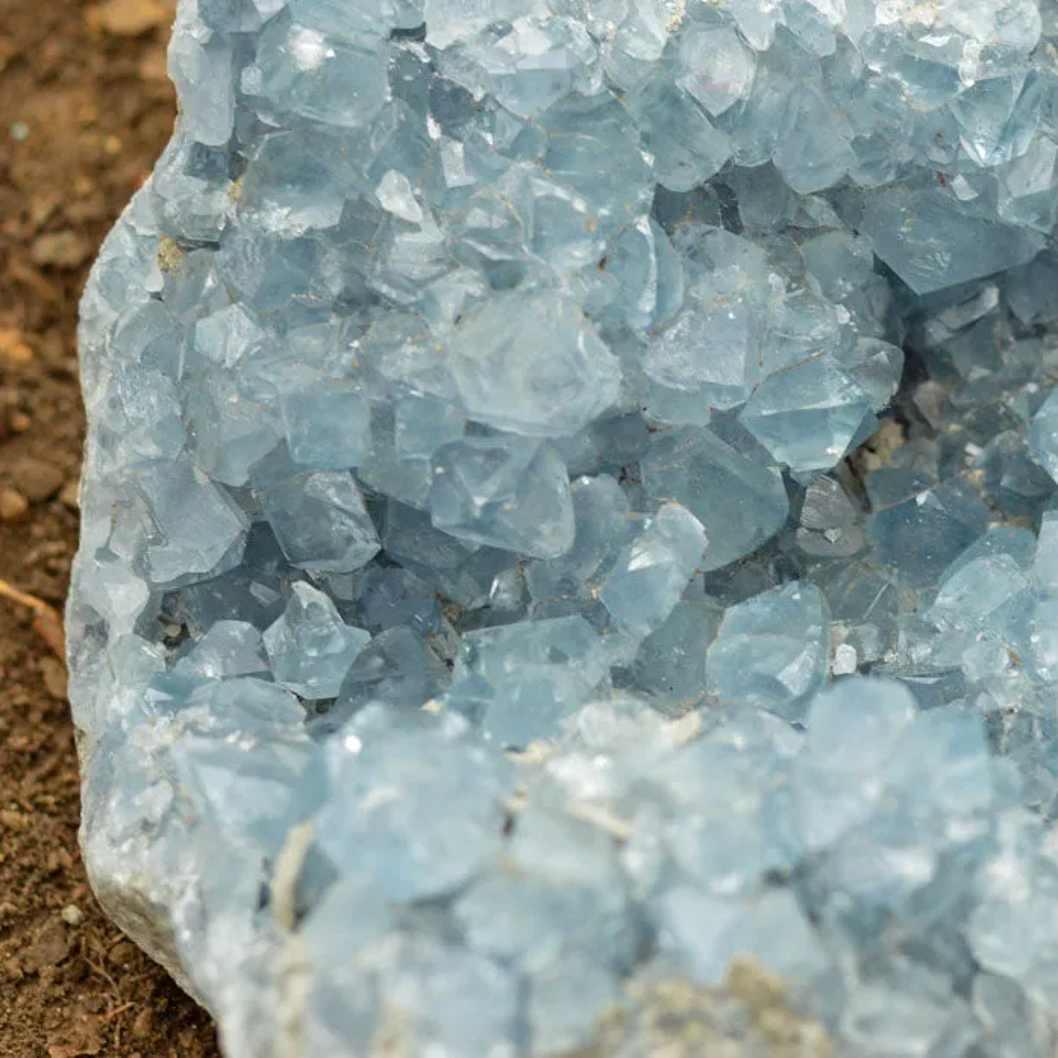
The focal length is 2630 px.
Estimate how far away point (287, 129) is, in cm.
30.6
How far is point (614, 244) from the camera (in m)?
0.301
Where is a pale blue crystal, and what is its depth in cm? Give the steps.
Pixel: (413, 811)
Endpoints: (316, 823), (502, 802)
Apparent span = √((502 − 316)² + (823 − 802)²) = 187 px
Physical span ≈ 1.9 cm
Distance = focal length × physical span / apparent span = 2630 × 1.9 / 187 = 26.7 cm
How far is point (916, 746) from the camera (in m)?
0.271
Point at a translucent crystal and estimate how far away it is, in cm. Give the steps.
Pixel: (772, 649)
Endpoints: (725, 701), (822, 591)
Apparent span = √((822 − 725)² + (701 − 591)²) = 147 px
Physical span ≈ 1.7 cm
Distance = focal length × physical span / apparent span = 2630 × 1.7 / 147 = 30.4 cm
